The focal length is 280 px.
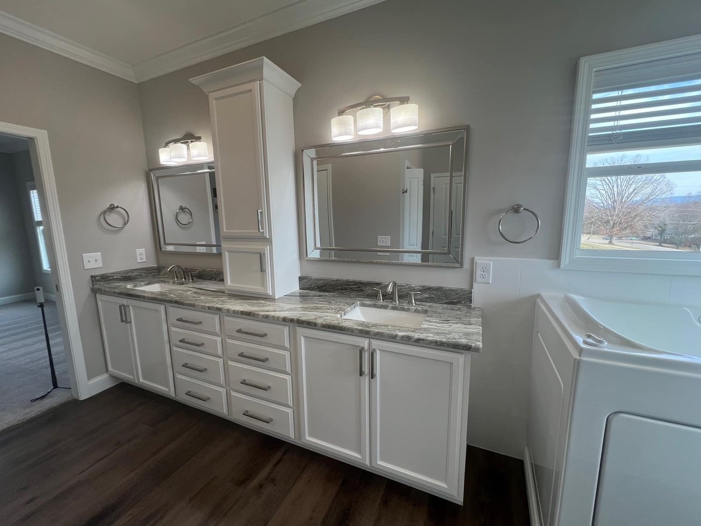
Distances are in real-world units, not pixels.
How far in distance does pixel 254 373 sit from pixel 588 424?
1596 mm

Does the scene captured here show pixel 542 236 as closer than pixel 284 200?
Yes

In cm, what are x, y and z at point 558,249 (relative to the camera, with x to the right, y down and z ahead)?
(109, -7, 149)

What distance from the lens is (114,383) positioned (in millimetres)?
2527

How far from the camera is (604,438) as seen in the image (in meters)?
0.89

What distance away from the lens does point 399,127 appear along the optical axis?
1.63m

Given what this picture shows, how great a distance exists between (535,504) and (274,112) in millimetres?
2509

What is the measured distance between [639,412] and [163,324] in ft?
8.25

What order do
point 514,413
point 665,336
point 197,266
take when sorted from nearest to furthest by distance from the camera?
point 665,336
point 514,413
point 197,266

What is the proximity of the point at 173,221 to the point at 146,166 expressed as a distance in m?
0.61

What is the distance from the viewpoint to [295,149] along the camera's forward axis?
204 centimetres

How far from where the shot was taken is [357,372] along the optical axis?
4.77ft

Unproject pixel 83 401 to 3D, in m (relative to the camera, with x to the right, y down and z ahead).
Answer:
(-2.17, 1.12, 2.30)

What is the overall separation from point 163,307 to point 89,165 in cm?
141

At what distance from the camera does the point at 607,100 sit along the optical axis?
1.35 metres

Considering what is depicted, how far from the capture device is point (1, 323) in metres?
3.99

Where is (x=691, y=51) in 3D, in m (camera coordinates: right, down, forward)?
(1.45, -0.90, 1.20)

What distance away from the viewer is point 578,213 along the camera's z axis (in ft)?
4.72

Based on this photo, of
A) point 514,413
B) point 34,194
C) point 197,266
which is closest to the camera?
point 514,413

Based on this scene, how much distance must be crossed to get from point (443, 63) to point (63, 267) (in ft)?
9.91

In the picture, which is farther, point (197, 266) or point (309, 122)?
point (197, 266)

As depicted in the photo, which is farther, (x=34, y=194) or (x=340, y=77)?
(x=34, y=194)

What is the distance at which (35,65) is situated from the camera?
202 cm
